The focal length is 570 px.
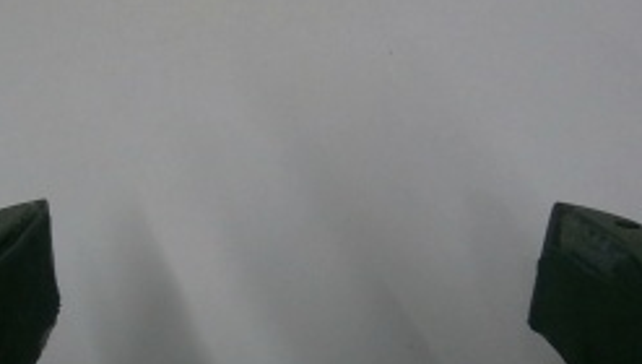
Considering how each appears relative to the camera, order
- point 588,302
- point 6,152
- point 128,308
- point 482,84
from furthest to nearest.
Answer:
point 482,84 > point 6,152 > point 128,308 > point 588,302

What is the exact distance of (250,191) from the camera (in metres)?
0.149

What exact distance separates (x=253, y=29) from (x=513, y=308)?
4.30 inches

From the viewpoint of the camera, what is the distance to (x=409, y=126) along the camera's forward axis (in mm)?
163

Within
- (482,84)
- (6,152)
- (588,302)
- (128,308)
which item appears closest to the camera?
(588,302)

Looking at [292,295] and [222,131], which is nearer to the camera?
[292,295]

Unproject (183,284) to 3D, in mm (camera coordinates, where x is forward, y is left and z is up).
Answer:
(134, 34, -25)

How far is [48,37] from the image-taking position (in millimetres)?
173

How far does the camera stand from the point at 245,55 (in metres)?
0.173

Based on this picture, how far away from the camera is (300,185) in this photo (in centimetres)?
15.0

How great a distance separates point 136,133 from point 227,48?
4.1cm

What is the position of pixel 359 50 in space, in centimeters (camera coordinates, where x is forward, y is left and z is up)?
(17.6, -1.1, 4.0)

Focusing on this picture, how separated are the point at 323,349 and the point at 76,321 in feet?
0.193

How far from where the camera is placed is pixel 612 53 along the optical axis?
18.1cm

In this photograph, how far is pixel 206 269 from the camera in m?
0.136

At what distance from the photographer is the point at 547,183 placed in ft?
0.511

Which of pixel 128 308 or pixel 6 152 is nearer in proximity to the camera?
pixel 128 308

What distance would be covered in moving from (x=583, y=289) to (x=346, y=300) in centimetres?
5.9

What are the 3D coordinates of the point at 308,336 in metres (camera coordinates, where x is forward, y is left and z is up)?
(0.130, 0.003, -0.035)

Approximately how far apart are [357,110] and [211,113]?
41 millimetres

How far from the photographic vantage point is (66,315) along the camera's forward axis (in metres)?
0.128

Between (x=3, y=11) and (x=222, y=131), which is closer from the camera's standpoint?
(x=222, y=131)

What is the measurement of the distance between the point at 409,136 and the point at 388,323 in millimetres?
54
